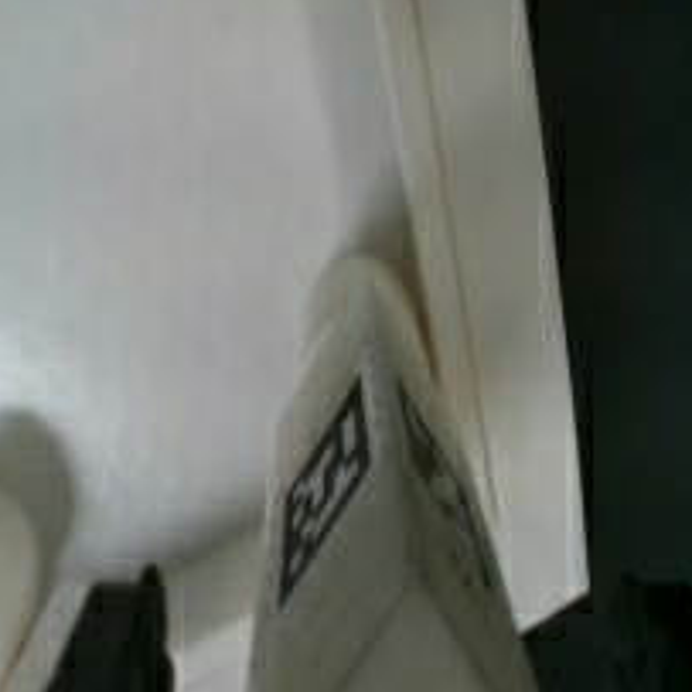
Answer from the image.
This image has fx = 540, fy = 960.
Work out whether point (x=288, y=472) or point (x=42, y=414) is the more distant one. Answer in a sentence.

It would be point (x=42, y=414).

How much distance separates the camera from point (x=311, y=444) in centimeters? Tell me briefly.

Approximately 10.4 cm.

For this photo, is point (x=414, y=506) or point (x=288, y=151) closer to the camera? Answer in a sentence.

I'd say point (x=414, y=506).

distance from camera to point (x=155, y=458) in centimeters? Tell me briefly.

About 15.4 cm from the camera.

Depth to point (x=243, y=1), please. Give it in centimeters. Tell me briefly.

Depth: 13.2 cm.

